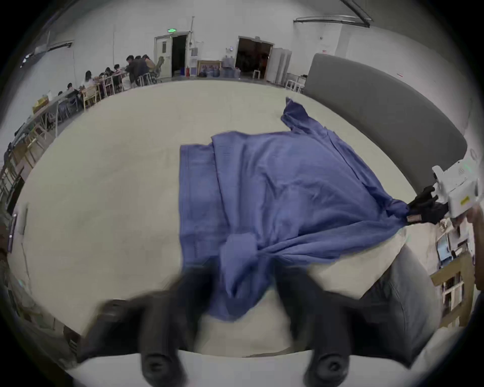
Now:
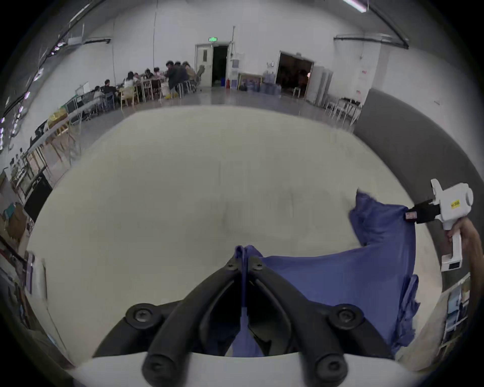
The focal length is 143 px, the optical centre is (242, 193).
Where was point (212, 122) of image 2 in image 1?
[173, 88]
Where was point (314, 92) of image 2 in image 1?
[274, 73]
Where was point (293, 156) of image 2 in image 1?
[236, 97]
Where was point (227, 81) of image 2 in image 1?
[186, 69]
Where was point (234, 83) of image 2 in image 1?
[194, 70]
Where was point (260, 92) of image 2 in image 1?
[220, 76]
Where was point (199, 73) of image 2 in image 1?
[158, 65]
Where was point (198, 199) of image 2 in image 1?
[163, 115]
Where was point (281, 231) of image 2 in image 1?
[223, 120]
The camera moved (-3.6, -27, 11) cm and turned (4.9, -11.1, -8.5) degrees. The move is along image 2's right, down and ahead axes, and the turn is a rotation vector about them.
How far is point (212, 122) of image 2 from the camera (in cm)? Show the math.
In image 1: (173, 88)
Lens distortion: too large to triangulate
Estimated depth ≈ 68.2 cm
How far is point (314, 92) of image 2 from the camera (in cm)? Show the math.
In image 1: (274, 73)
Lens distortion: too large to triangulate
Estimated depth ≈ 471.4 cm
